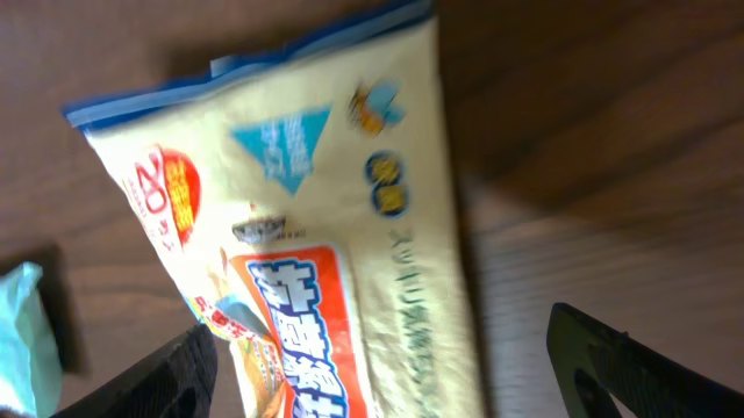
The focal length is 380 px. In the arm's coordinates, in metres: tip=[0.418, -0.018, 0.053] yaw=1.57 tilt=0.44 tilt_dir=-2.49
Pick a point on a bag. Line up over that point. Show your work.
Bag: at (274, 157)
Where the gripper would land: (410, 281)
Gap right in the image ~ -0.035 m
Gap up in the image ~ 0.048 m
Image right, in the arm's axes = (cos(yaw), sin(yaw)) = (cos(1.57), sin(1.57)) = (0.001, 1.000)
Image up, in the arm's axes = (-sin(yaw), cos(yaw)) = (-1.000, 0.001)
Move = gap right * image right + gap up * image up = -0.035 * (0.001, 1.000) + 0.048 * (-1.000, 0.001) = (-0.048, -0.035) m
Goal = tip + move = (0.418, -0.018) + (-0.048, -0.035) = (0.370, -0.053) m
Distance to move = sqrt((-0.048)**2 + (-0.035)**2) = 0.059 m
Lined up already (within 0.02 m)? 0.059 >= 0.02, so no
